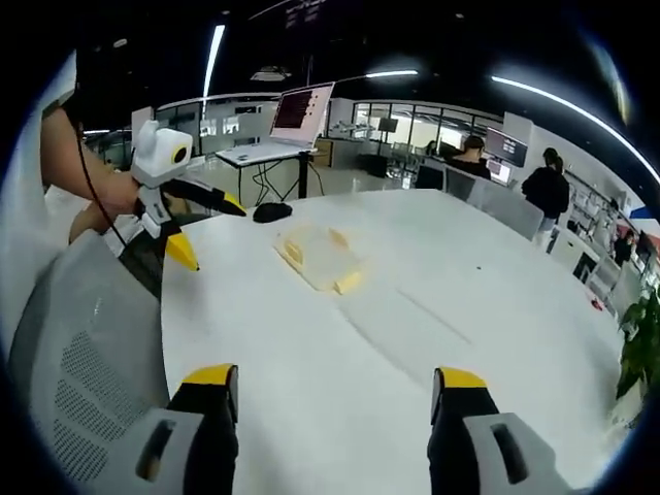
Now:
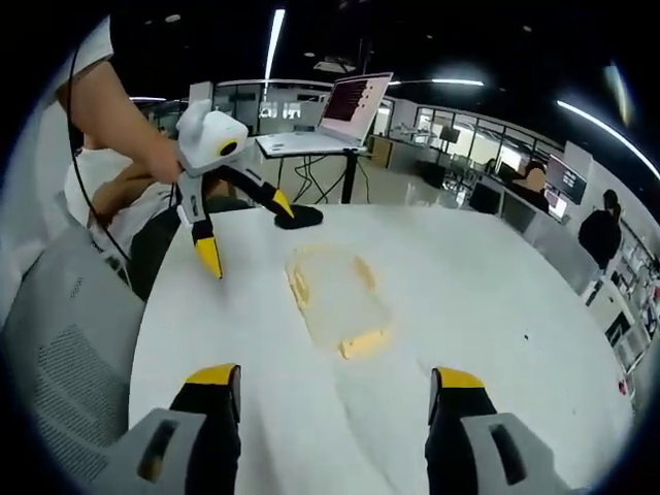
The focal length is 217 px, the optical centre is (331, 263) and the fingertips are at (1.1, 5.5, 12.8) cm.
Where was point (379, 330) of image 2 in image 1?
[360, 272]
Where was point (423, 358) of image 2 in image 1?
[401, 287]
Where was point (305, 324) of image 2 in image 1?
[303, 278]
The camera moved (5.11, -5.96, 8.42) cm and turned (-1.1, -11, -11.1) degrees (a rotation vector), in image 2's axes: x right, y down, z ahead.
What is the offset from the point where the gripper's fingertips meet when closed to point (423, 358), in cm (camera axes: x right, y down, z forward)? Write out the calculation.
In image 1: (401, 287)
Lens distortion: too large to triangulate
Depth by eye: about 23.2 cm
Right of the camera: about 11.2 cm
Down from the camera: about 11.6 cm
Offset = (right, down, depth) - fingertips = (11.2, 11.6, 23.2) - (1.1, 5.5, 12.8) = (10.1, 6.1, 10.4) cm
Would the fingertips close on that exact spot? no
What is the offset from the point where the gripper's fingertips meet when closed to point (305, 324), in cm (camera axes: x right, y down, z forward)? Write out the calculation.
In image 1: (303, 278)
Lens distortion: small
Without the rotation = (303, 278) rotated by (1.1, 11, 11.1) degrees = (343, 272)
Parallax in y = 272 - 324 = -52 px
Pixels from centre = 272 - 263 = 9 px
Depth = (focal length * move down - pixels from centre * move ahead) / parallax = (217 * (-5.96) - 9 * 8.42) / (-52) = (-1293.32 - 75.78) / (-52) = -1369.1 / (-52) = 26.3 cm
Right of the camera: about -3.2 cm
Down from the camera: about 7.6 cm
Offset = (right, down, depth) - fingertips = (-3.2, 7.6, 26.3) - (1.1, 5.5, 12.8) = (-4.3, 2.1, 13.5) cm
Would the fingertips close on that exact spot? no
